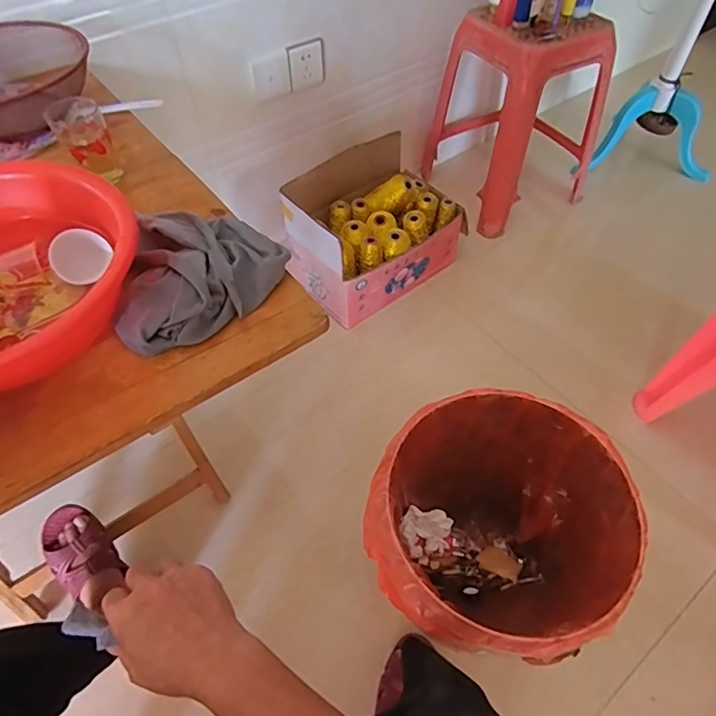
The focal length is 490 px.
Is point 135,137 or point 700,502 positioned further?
point 700,502

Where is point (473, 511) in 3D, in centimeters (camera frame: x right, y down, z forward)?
(20.3, 27.0, 87.2)

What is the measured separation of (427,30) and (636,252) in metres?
0.817

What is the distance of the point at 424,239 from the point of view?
1.138 metres

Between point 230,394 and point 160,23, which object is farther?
point 230,394

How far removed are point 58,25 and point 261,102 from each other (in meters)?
0.386

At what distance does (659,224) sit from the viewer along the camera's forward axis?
1.518m

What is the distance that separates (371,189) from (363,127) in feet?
0.593

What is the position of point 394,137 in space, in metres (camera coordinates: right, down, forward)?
(0.087, -0.527, 1.182)

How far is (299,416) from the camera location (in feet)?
3.394

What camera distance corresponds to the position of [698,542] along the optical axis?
0.856 m

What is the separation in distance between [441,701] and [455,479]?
47.9cm

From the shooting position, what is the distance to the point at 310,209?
3.753ft

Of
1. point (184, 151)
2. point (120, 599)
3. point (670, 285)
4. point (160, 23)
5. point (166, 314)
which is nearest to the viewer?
point (120, 599)

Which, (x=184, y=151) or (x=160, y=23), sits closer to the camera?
(x=160, y=23)

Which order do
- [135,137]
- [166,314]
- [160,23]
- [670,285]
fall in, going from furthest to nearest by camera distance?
1. [670,285]
2. [160,23]
3. [135,137]
4. [166,314]

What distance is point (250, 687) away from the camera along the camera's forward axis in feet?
1.076

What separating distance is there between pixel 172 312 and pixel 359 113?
3.247 ft

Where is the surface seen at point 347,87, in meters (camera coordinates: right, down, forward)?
(-0.025, -0.633, 1.157)

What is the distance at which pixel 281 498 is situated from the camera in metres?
0.938

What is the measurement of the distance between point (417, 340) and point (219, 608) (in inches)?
34.82

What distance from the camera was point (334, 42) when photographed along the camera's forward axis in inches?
41.66

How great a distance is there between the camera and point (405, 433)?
66.6cm
